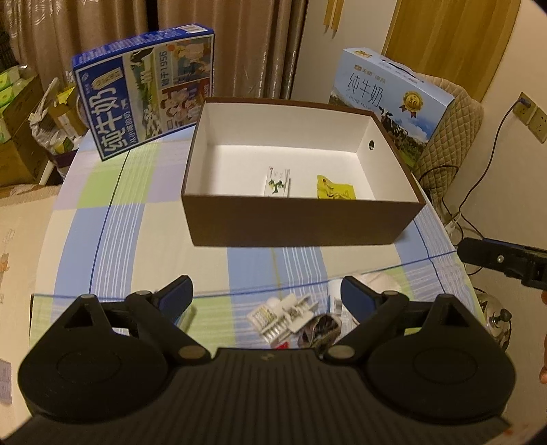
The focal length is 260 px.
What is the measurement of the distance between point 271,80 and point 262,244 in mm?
1247

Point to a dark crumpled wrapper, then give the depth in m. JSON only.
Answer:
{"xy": [321, 330], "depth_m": 0.283}

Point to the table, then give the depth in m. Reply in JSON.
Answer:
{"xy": [144, 239], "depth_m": 0.374}

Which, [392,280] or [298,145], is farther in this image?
[298,145]

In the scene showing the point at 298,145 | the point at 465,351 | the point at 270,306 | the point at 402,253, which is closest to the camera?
the point at 465,351

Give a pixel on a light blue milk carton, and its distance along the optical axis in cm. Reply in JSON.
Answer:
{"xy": [393, 102], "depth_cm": 47.7}

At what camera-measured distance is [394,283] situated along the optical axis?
1.075 feet

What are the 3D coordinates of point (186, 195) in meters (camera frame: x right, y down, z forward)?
(-0.093, -0.025, 0.284)

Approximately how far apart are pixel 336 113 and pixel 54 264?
59.7cm

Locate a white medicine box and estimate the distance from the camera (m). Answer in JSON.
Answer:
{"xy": [278, 181], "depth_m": 0.440}

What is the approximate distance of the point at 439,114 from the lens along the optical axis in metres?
0.409

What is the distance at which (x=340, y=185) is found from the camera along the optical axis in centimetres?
48.2

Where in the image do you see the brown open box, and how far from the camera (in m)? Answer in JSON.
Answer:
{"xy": [301, 222], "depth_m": 0.342}

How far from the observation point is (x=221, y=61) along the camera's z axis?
1258 millimetres

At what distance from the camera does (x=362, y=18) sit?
0.570m

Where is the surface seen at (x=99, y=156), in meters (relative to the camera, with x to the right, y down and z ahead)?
(-0.373, -0.135, 0.468)

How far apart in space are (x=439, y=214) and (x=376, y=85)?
74.1 cm

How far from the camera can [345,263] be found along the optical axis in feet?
1.286

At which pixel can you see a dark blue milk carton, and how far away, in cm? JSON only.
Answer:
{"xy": [144, 89], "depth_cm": 40.7}

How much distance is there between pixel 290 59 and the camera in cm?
122.9

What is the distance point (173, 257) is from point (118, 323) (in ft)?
0.968

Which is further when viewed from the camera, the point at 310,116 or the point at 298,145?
the point at 298,145

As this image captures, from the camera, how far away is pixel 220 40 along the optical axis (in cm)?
114.2
